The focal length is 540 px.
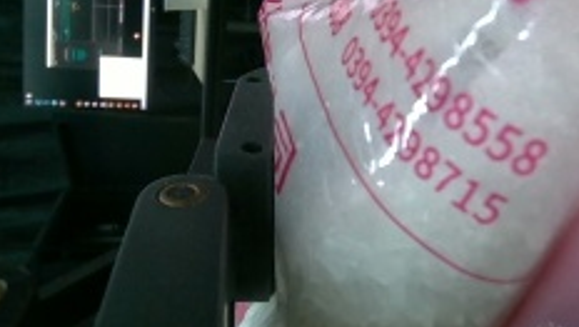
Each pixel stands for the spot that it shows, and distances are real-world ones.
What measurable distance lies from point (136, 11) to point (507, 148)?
67.75 inches

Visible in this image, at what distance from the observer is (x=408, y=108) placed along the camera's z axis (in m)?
0.069

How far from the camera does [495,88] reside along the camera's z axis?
6.1 centimetres

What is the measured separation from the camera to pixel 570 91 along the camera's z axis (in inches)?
2.27

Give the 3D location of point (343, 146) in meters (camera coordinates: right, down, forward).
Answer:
(0.008, -0.003, 0.078)

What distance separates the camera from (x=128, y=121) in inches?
70.73

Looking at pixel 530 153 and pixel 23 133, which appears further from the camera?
pixel 23 133

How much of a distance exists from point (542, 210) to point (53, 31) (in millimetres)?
1793

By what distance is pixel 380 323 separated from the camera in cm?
7.4

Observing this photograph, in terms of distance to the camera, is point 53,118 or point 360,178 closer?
point 360,178

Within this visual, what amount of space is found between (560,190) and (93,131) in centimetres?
187.1

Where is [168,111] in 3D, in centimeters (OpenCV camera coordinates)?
(-38.7, -17.1, 175.5)

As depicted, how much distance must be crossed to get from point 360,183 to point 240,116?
0.143 feet

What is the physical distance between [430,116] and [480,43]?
1.1 centimetres

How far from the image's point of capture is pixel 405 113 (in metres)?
0.070

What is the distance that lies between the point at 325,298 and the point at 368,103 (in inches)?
1.12

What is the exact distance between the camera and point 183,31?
158.9 centimetres

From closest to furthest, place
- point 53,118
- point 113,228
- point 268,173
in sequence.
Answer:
point 268,173
point 53,118
point 113,228

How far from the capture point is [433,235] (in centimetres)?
6.8

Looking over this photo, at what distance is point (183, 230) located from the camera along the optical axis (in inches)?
2.88

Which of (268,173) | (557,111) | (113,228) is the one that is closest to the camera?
(557,111)

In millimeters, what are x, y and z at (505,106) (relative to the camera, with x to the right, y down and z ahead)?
(25, -7, 61)

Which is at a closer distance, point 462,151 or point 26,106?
point 462,151
